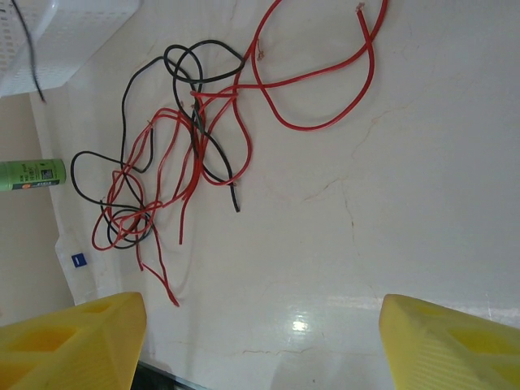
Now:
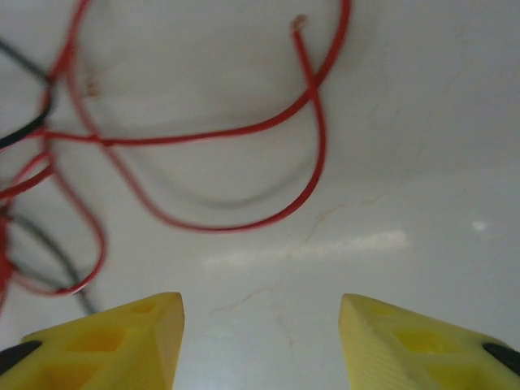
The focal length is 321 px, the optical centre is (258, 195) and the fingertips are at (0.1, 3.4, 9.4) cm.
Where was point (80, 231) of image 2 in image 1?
[240, 145]
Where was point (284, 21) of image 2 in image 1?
[354, 8]
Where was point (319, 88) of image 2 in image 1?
[373, 41]
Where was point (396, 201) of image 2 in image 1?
[421, 105]
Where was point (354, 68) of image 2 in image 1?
[391, 26]
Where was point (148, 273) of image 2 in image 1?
[270, 171]
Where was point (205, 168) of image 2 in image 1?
[310, 95]
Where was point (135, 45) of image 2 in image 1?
[284, 35]
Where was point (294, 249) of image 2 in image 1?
[357, 146]
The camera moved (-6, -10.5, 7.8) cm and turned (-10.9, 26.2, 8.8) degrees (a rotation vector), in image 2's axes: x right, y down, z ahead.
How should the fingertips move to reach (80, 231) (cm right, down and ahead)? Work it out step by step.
Match in image 1: (240, 145)
Lens distortion: small
With the camera's turn undone = (240, 145) rotated by (10.9, -26.2, -8.8) degrees = (56, 83)
Shift in y = 83 - 231 = -148 px
Pixels from centre = 83 - 195 = -112 px
Depth = (focal length * move down - pixels from centre * move ahead) / shift = (321 * (-10.5) - (-112) * 7.8) / (-148) = (-3370.5 - (-873.6)) / (-148) = -2496.9 / (-148) = 16.9 cm
Right of the camera = (x - centre x) * depth / focal length = (80 - 258) * 16.9 / 321 = -9.4 cm
Down from the camera = (y - centre y) * depth / focal length = (231 - 195) * 16.9 / 321 = 1.9 cm
Offset = (right, down, depth) - fingertips = (-9.4, 1.9, 16.9) - (0.1, 3.4, 9.4) = (-9.5, -1.5, 7.5) cm
Would closing now pinch that exact spot? no
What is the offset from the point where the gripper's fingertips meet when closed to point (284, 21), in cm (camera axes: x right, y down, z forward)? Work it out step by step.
Match in image 1: (354, 8)
Lens distortion: small
With the camera's turn undone = (354, 8) rotated by (10.9, -26.2, -8.8) degrees = (168, -86)
Shift in x = 168 - 284 = -116 px
Pixels from centre = 168 - 258 = -90 px
Depth = (focal length * move right - pixels from centre * move ahead) / shift = (321 * (-6) - (-90) * 7.8) / (-116) = (-1926 - (-702)) / (-116) = -1224 / (-116) = 10.6 cm
Right of the camera = (x - centre x) * depth / focal length = (284 - 258) * 10.6 / 321 = 0.9 cm
Down from the camera = (y - centre y) * depth / focal length = (21 - 195) * 10.6 / 321 = -5.7 cm
Offset = (right, down, depth) - fingertips = (0.9, -5.7, 10.6) - (0.1, 3.4, 9.4) = (0.8, -9.1, 1.2) cm
Would closing now pinch that exact spot? no
